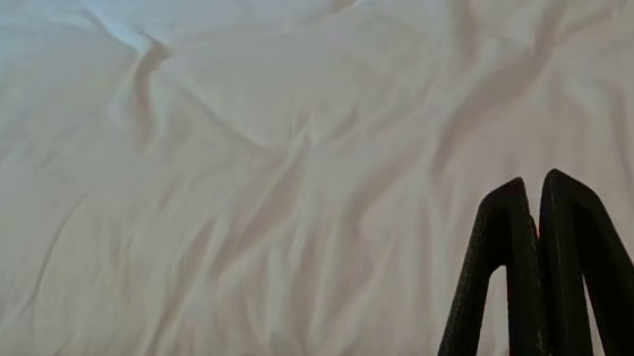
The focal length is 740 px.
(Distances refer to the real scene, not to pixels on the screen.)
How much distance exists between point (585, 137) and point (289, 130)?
197 mm

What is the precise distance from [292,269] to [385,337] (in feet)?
0.224

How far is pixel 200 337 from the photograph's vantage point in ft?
1.353

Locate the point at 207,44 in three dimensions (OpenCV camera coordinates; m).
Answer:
(-0.082, -0.105, 0.617)

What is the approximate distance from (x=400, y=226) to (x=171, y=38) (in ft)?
0.979

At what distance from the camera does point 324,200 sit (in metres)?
0.448

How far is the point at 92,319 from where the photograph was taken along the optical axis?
0.432m

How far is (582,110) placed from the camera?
0.468m

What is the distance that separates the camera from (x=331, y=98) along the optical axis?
1.733 ft

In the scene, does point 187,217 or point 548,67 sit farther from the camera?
point 548,67

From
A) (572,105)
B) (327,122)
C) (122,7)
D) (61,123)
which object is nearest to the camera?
(572,105)

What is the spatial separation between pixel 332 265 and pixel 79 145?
0.210m

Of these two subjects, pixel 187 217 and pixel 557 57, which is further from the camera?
pixel 557 57

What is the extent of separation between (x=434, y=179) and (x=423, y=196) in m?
0.015

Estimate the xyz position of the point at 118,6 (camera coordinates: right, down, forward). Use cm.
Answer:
(-16.6, -14.8, 69.2)

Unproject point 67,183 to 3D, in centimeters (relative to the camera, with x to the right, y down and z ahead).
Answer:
(-15.3, 0.5, 50.0)

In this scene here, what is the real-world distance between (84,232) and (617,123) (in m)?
0.338

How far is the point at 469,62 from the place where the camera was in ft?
1.765

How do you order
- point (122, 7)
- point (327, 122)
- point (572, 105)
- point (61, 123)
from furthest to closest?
point (122, 7)
point (61, 123)
point (327, 122)
point (572, 105)

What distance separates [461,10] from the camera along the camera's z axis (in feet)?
1.984

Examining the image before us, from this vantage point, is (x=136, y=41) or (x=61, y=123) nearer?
(x=61, y=123)

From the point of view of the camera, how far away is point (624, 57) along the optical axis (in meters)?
0.514

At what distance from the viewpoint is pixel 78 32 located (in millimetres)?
660
